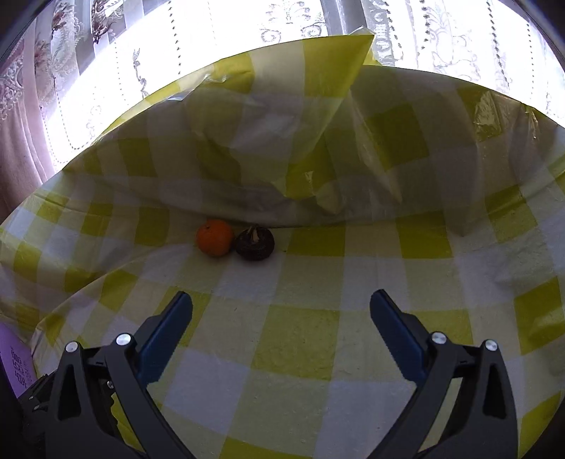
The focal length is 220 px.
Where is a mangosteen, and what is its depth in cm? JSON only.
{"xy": [256, 241], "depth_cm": 20.2}
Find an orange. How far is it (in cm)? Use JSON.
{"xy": [214, 236], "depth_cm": 21.2}
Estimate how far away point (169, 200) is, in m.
0.249
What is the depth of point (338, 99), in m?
0.126
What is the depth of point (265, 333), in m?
0.152
